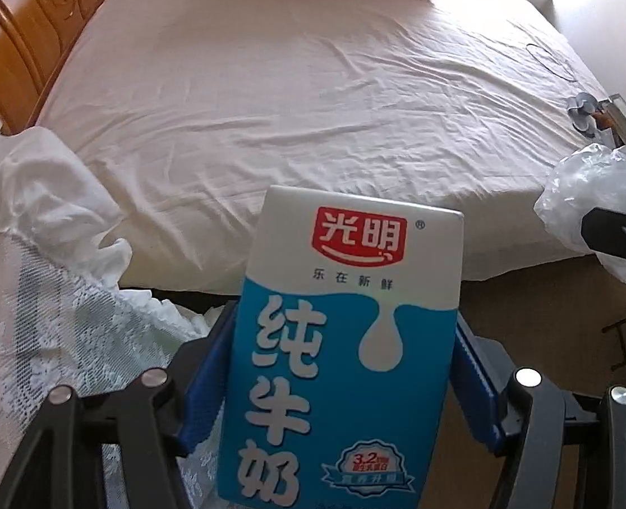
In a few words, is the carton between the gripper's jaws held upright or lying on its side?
Held roughly upright

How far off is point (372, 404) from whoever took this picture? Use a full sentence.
Point (372, 404) sits 8.8cm from the camera.

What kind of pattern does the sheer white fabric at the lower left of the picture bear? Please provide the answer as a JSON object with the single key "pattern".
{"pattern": "lace"}

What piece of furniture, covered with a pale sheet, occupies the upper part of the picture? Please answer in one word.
Bed

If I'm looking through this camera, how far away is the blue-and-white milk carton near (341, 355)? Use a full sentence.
The image puts the blue-and-white milk carton near (341, 355) at a depth of 9.2cm.

